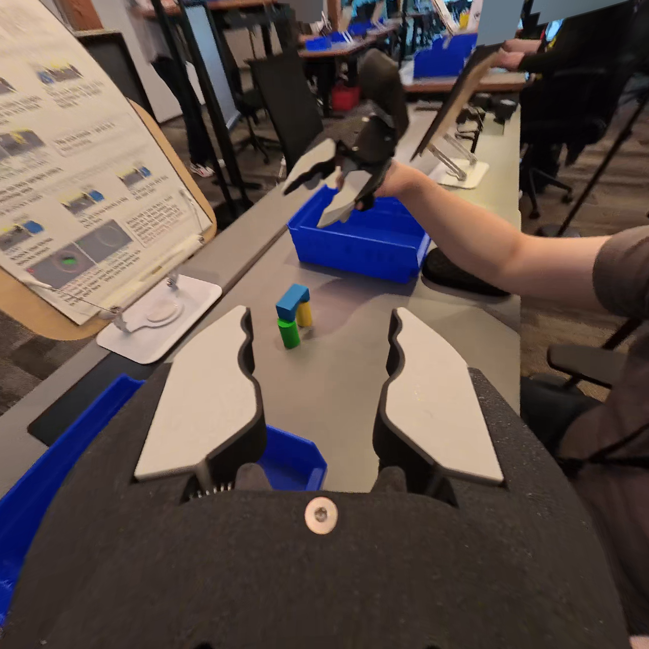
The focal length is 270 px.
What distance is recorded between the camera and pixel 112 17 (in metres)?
3.415

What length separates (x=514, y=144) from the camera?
1.125 m

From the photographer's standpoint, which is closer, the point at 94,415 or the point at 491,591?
the point at 491,591

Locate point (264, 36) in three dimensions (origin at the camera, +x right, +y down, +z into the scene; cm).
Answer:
(-55.3, -266.6, 252.2)

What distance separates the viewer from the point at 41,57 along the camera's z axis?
1.146ft

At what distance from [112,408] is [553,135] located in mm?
2446

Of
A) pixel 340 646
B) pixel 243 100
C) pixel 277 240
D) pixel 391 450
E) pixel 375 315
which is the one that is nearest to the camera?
pixel 340 646

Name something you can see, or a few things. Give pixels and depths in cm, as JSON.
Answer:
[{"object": "table", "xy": [337, 404], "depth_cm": 42.6}]

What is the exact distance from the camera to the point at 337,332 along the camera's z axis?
52.0 centimetres

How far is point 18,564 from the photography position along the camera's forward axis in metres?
0.285

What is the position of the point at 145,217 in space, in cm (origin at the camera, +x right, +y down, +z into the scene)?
(-28.8, -17.2, 43.8)

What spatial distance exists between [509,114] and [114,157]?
5.436 ft

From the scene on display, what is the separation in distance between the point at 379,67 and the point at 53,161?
1.358ft

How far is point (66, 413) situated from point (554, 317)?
73.50 inches

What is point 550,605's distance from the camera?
0.132 feet

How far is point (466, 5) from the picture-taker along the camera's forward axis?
386.3cm

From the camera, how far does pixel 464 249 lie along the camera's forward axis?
442mm

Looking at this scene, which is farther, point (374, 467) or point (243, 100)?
point (243, 100)
